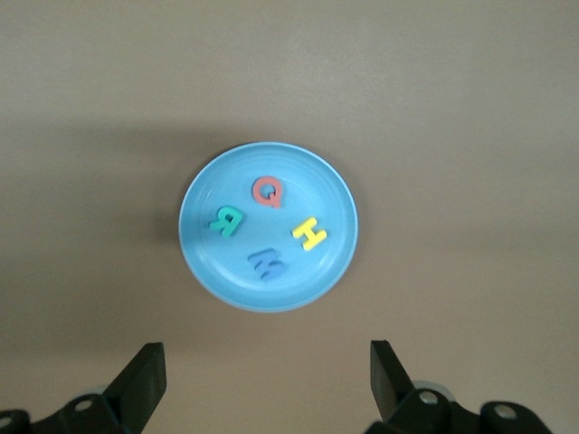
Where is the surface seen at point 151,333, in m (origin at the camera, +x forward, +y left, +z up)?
(0.443, 0.178, -0.146)

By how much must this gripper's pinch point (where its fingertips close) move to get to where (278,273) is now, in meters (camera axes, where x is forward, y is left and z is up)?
(0.257, 0.005, -0.006)

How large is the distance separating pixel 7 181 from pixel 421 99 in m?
0.46

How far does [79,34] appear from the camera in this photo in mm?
344

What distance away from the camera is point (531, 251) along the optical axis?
1.437 ft

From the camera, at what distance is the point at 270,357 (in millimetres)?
463

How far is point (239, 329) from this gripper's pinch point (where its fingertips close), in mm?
303

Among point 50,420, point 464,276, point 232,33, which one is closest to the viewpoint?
point 50,420

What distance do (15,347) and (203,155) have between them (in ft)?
1.14

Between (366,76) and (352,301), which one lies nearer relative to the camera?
(366,76)

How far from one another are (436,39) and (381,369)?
356 mm

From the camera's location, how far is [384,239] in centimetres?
42.3

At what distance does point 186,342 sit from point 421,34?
0.45 meters

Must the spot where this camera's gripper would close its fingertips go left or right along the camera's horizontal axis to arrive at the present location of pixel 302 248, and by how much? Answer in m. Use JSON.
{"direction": "right", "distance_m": 0.024}

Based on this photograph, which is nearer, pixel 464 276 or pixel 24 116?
pixel 24 116

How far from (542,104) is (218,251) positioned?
15.85 inches

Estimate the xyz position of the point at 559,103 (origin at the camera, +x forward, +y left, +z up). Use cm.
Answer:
(38.7, -29.9, 12.8)

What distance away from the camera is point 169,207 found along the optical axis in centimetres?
39.8

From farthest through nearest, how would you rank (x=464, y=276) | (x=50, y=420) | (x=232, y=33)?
1. (x=464, y=276)
2. (x=232, y=33)
3. (x=50, y=420)

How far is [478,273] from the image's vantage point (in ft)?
1.45

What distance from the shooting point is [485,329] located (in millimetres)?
467

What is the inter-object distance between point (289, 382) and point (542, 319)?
0.35m

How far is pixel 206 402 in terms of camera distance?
1.570 feet

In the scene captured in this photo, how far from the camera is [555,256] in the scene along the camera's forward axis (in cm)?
44.1

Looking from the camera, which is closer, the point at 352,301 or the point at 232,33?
the point at 232,33

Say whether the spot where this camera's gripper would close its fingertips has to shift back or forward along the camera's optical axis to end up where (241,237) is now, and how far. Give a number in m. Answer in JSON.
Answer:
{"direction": "forward", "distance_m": 0.246}

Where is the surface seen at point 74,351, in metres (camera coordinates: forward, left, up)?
(0.445, 0.278, -0.171)
